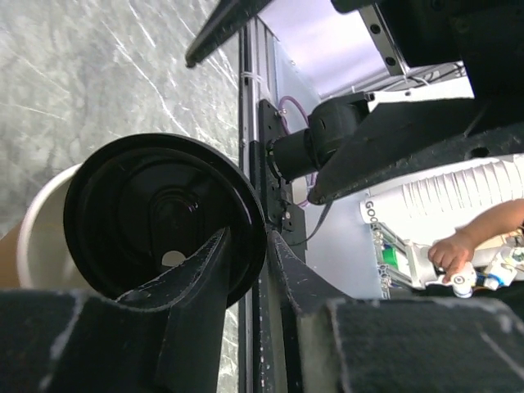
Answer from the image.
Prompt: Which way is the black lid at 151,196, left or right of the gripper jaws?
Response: left

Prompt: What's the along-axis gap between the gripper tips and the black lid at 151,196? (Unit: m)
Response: 0.017 m

